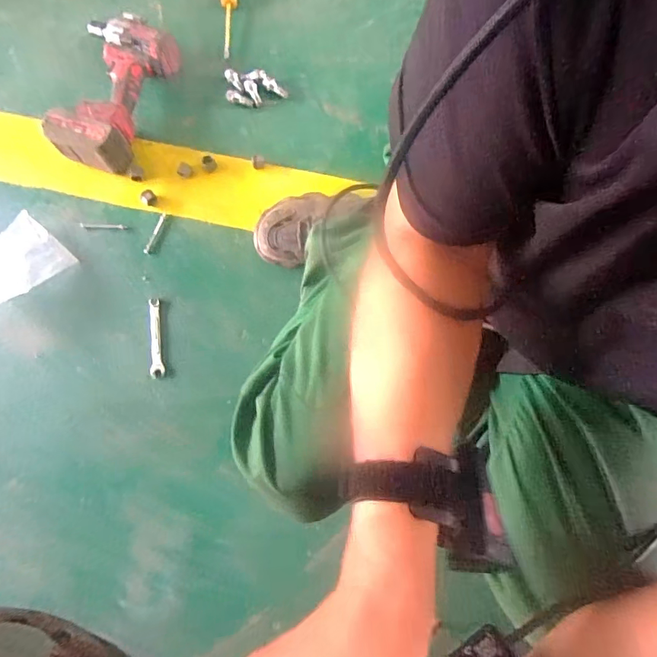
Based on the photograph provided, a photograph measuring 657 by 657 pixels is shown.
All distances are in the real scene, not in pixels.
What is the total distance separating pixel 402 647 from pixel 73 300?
0.669 meters

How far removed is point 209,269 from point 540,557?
1.878 feet

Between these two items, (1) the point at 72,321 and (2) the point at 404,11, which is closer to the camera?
(1) the point at 72,321

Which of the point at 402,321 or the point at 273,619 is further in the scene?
the point at 273,619

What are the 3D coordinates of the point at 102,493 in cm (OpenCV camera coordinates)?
(-31.6, 23.1, 59.9)

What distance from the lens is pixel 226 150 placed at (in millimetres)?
727

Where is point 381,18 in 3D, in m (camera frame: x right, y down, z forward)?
(0.096, -0.563, 0.779)

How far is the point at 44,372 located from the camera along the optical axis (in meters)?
0.640

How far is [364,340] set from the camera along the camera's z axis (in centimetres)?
26.8

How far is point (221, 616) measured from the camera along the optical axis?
0.572 m

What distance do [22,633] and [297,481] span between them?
21.9 cm

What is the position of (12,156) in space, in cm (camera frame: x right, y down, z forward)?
(-53.3, -29.1, 72.3)

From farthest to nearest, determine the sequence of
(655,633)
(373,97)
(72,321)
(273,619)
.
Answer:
(373,97)
(72,321)
(273,619)
(655,633)

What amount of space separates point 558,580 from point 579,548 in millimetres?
29

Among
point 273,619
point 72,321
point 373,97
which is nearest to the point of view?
point 273,619

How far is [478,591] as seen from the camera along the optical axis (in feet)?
0.913

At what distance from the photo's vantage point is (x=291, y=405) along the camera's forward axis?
0.388m

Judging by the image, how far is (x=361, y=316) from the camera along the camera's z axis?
0.271 metres

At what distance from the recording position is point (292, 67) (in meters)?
0.766

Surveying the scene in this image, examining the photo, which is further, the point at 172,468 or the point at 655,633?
the point at 172,468

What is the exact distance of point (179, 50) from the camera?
0.738 meters

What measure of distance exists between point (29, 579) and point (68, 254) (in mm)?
470

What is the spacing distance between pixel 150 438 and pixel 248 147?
49.1cm
